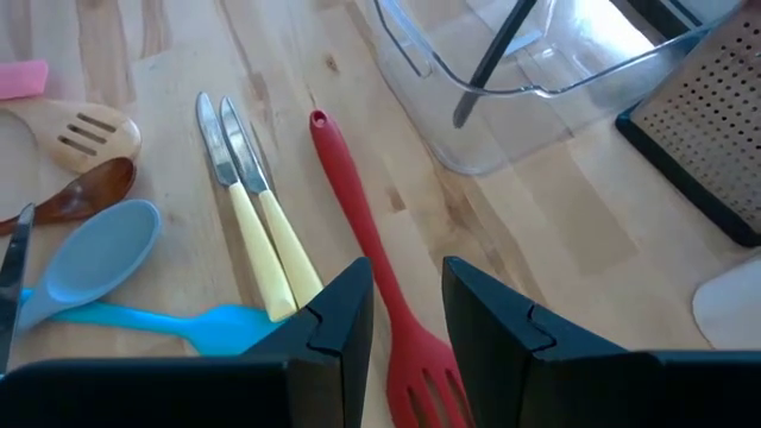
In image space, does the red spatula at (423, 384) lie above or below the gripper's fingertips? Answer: Below
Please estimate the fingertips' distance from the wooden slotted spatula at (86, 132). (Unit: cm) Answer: ~33.9 cm
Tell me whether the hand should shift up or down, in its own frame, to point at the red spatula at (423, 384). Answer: Down
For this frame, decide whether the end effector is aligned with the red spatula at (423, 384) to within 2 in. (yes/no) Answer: No
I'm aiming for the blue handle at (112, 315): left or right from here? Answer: Left
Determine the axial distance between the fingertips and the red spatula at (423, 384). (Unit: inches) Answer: ~3.1 in
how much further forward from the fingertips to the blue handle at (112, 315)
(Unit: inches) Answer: ~4.7 in
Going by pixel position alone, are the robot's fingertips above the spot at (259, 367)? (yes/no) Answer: Yes
